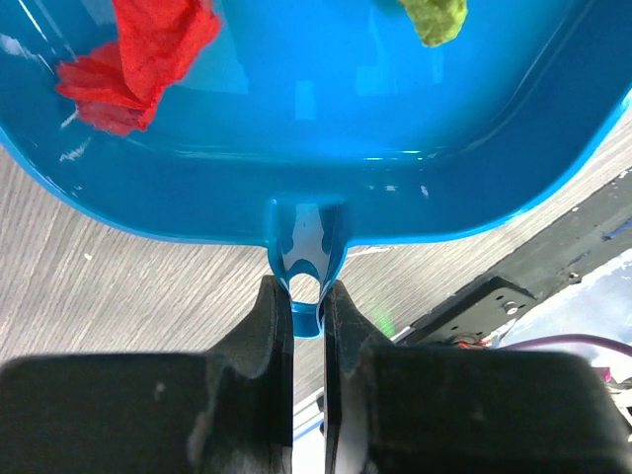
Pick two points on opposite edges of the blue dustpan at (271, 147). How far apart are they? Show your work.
True size ≈ 11.4 cm
Edges: (6, 147), (595, 147)
Size in the image = 595 - 6 = 589 px
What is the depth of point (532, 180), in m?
0.085
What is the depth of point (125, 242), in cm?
14.8
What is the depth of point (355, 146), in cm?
10.7
